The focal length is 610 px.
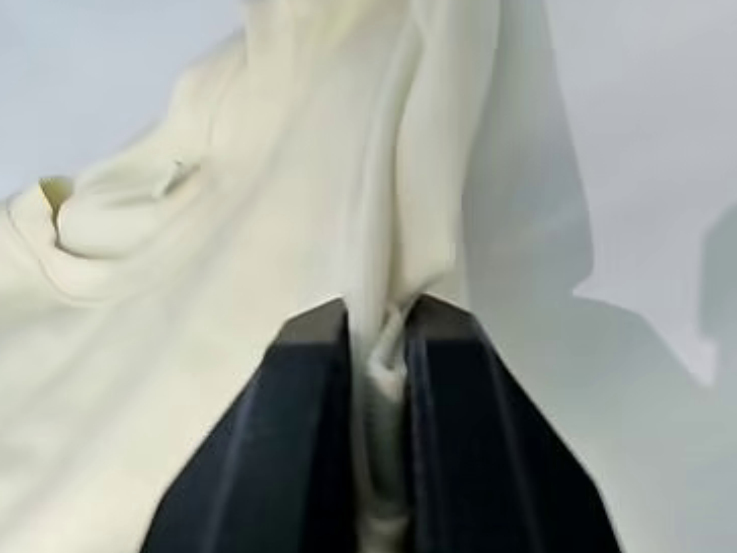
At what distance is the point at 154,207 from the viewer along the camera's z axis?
0.266m

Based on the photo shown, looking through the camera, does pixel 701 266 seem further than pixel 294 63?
No

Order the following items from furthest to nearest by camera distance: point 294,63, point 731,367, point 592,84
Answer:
point 294,63 → point 592,84 → point 731,367

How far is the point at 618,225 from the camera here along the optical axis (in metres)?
0.141

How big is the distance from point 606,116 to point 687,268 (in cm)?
5.1

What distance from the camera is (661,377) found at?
121mm

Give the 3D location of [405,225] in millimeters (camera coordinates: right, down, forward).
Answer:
(7, -9, 111)

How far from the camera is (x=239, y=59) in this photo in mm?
257

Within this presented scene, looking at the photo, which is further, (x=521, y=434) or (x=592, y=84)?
(x=592, y=84)

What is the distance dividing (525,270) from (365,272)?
0.067m

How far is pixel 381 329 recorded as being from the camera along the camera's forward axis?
0.087m

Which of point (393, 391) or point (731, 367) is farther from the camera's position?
point (731, 367)

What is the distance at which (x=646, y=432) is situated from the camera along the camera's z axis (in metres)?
0.118

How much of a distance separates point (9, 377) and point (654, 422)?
0.265 meters

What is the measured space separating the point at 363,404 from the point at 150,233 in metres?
0.208

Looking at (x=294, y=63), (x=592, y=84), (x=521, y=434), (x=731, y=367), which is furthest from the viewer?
(x=294, y=63)

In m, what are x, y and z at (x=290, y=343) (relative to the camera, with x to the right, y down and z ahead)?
(-0.010, 0.008, 0.076)

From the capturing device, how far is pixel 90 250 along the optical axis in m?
0.275

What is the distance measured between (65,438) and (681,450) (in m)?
0.216

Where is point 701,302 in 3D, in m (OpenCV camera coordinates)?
(0.070, 0.005, 0.122)

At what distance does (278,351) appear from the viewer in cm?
7.5

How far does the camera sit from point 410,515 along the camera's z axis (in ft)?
0.221

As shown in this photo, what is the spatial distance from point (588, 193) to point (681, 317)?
0.041m
